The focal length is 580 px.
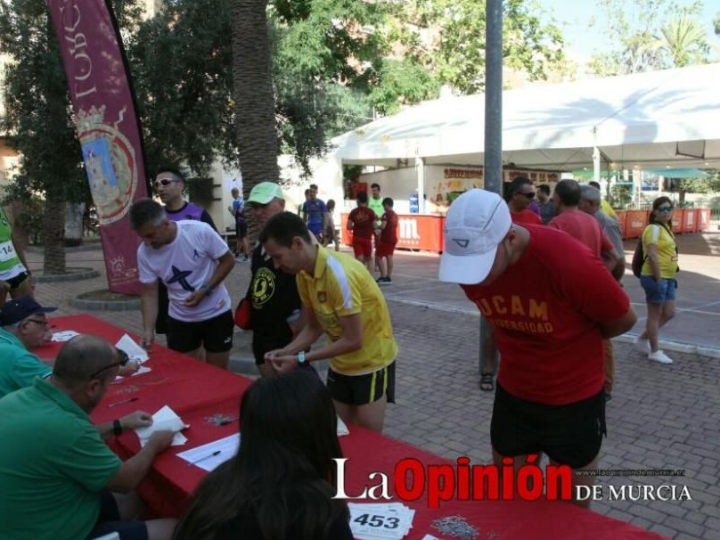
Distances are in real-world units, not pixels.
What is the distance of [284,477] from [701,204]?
125 feet

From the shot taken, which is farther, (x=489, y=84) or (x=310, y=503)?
(x=489, y=84)

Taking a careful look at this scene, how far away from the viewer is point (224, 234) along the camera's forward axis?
20787mm

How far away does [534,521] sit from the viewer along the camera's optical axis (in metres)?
1.84

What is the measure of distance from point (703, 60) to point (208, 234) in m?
41.8

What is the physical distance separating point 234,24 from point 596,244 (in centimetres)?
474

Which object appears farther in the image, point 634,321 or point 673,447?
point 673,447

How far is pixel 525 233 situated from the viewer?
2051 mm

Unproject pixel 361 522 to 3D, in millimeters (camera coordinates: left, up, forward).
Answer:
(-6, -825, 1920)

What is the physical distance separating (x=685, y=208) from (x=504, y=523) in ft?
84.6

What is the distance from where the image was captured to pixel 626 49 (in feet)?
124

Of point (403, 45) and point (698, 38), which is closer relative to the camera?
point (403, 45)

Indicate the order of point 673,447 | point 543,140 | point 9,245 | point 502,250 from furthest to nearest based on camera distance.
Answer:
point 543,140
point 9,245
point 673,447
point 502,250

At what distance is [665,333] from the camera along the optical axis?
23.4 feet

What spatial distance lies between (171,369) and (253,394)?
94.7 inches

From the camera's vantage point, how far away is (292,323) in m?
3.72

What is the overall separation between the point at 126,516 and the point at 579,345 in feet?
7.14

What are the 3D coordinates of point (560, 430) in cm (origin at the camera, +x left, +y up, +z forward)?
(-76, -61, 221)

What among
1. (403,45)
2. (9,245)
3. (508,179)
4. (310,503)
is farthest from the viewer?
(403,45)

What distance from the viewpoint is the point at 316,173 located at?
25274 millimetres

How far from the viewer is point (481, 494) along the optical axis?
6.64 feet

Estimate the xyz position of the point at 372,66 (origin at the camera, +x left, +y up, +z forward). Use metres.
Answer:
(-0.50, 8.23, 23.50)

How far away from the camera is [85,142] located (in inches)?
296
